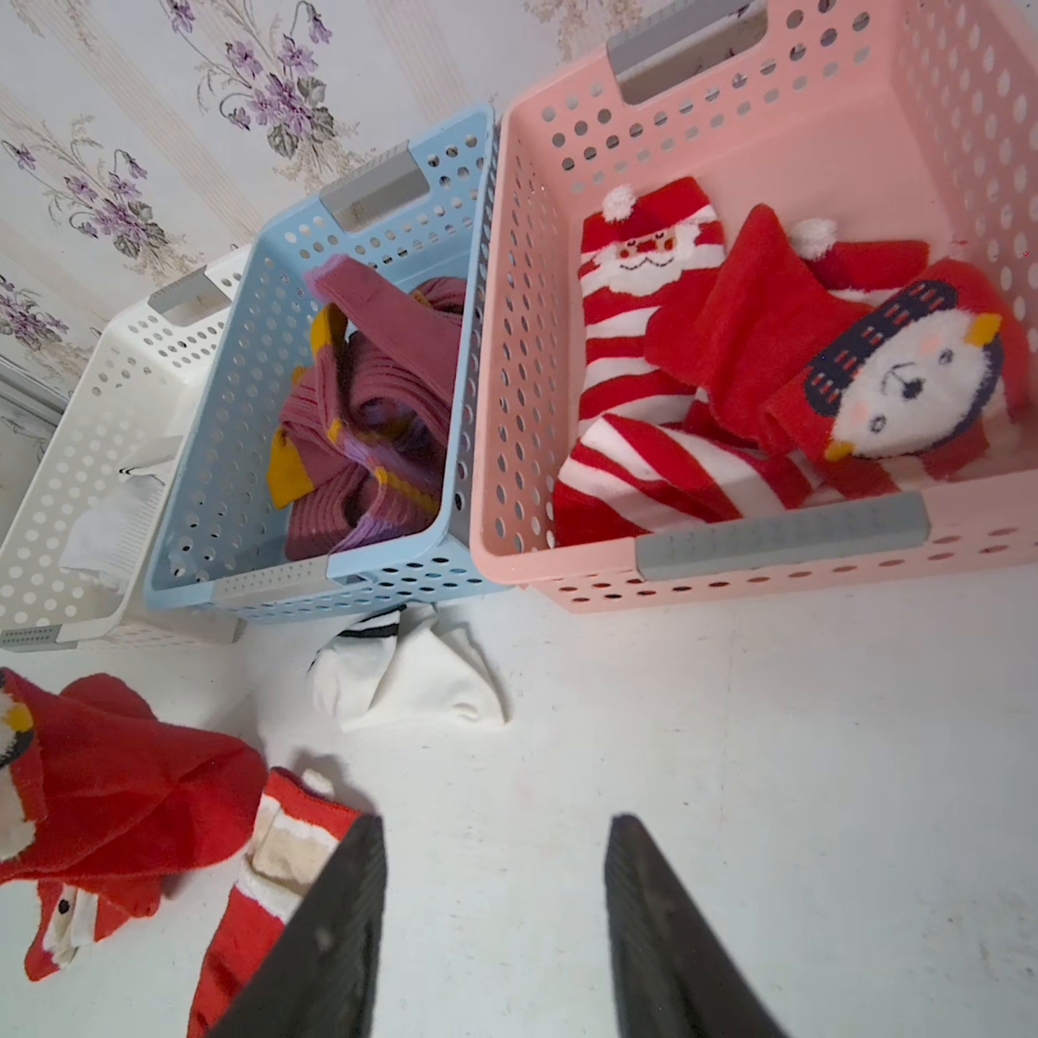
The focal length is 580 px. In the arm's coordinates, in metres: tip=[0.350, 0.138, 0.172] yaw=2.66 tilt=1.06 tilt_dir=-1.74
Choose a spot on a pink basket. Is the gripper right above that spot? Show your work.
Pink basket: pixel (897, 117)
Where the gripper would land: (700, 863)
Offset right in the image ≈ 0.159 m
Offset up in the image ≈ 0.324 m
Image right, in the arm's axes = (cos(yaw), sin(yaw)) = (cos(2.66), sin(2.66)) = (-0.886, 0.463)
Image up, in the arm's axes = (-sin(yaw), cos(yaw)) = (-0.463, -0.886)
Move = offset right · image right + offset up · image up = 0.159 · (-0.886, 0.463) + 0.324 · (-0.463, -0.886) = (-0.291, -0.213) m
Goal = tip + move = (0.350, 0.138) + (-0.291, -0.213) = (0.059, -0.075) m
Length of the move = √((-0.291)² + (-0.213)²) = 0.361 m
Lined up (within 0.02 m)? 0.361 ≥ 0.02, so no
